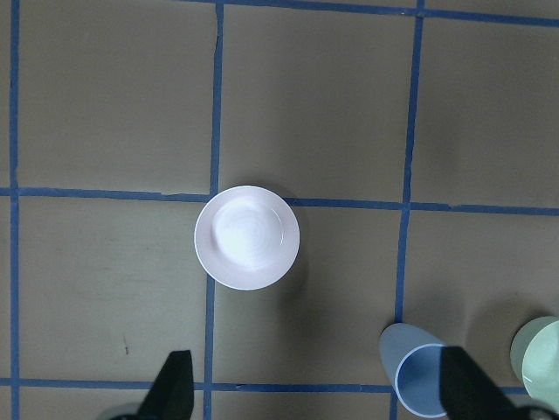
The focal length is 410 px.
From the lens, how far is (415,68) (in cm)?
49.7

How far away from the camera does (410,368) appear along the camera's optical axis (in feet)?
1.616

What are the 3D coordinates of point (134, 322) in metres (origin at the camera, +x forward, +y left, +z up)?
(0.514, 0.192, -0.143)

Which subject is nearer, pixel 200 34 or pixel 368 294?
pixel 200 34

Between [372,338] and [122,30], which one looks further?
[372,338]

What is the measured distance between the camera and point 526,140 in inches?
20.13

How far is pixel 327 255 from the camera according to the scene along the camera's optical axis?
517 mm

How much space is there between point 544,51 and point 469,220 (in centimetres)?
22.6

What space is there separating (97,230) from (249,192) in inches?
7.67

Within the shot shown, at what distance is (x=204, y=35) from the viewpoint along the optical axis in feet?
1.581

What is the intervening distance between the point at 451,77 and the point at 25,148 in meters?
0.521

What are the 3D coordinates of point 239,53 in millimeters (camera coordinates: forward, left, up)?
(486, 56, 185)

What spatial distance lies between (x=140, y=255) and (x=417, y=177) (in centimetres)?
35.8

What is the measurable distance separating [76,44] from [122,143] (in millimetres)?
124

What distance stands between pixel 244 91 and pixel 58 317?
36.3 cm

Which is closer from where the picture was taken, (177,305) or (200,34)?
(200,34)

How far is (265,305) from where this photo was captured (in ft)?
1.706

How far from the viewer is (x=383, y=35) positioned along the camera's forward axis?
0.490m

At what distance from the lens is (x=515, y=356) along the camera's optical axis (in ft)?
1.735

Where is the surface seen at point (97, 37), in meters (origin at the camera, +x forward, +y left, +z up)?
(0.477, 0.222, 0.201)

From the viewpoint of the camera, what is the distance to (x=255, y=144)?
499mm
